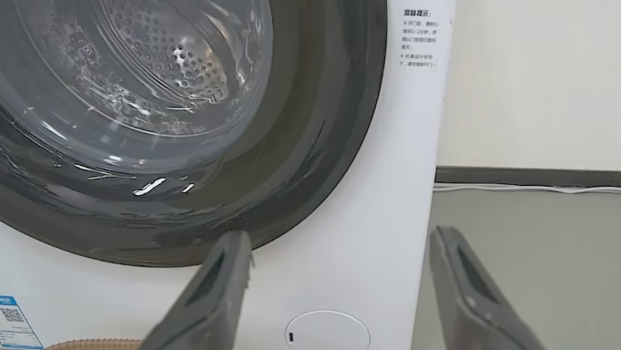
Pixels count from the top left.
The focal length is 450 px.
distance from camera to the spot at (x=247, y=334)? 0.599 m
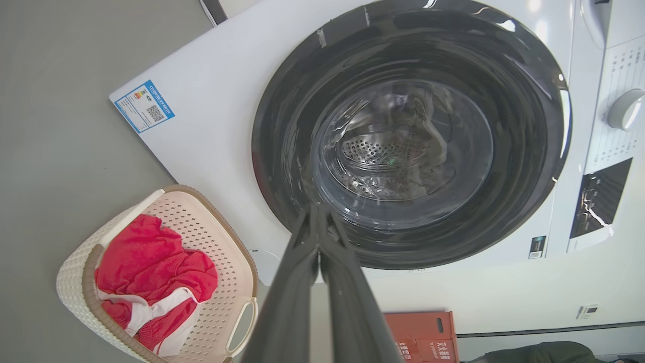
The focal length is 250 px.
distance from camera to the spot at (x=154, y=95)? 0.454 m
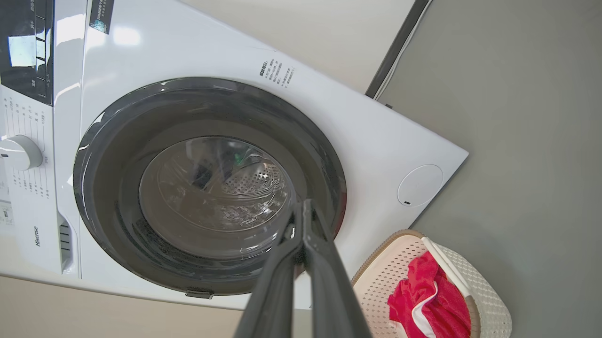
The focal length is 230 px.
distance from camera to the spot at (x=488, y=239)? 0.436 m
